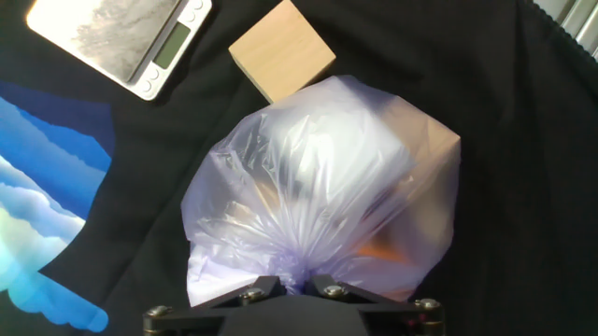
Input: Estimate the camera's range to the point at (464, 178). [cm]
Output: 38.6 cm
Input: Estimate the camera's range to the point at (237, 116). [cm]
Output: 37.9 cm
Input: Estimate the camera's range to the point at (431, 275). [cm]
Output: 38.5 cm
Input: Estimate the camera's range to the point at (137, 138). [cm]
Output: 37.6 cm
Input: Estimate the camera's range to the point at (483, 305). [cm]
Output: 38.9 cm
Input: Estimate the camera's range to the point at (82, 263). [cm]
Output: 37.8 cm
